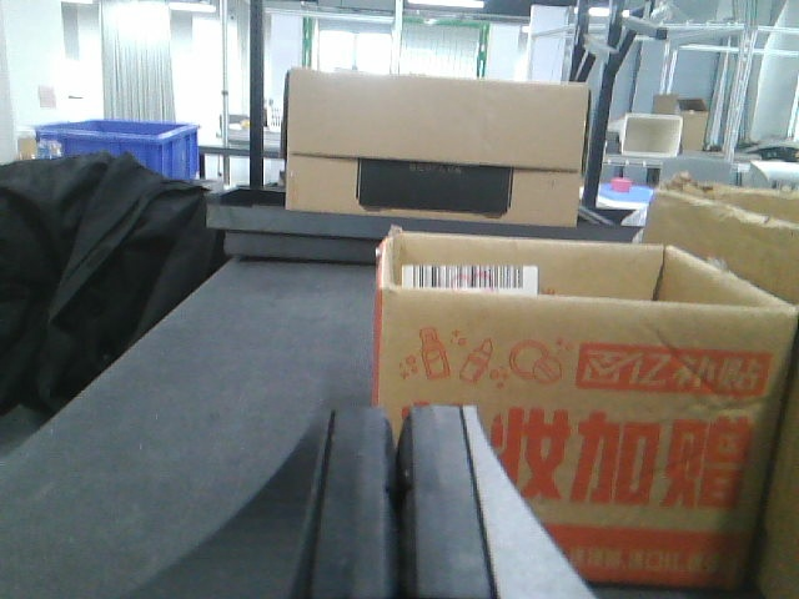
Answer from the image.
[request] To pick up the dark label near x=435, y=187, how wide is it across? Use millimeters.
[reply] approx. 74 mm
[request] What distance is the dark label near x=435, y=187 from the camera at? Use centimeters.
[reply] approx. 95.6 cm
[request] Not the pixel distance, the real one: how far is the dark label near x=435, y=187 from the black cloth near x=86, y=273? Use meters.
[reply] approx. 0.661 m
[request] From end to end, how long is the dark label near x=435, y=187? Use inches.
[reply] approx. 9.2 in
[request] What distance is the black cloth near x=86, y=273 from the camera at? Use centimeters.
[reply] approx. 113.2 cm
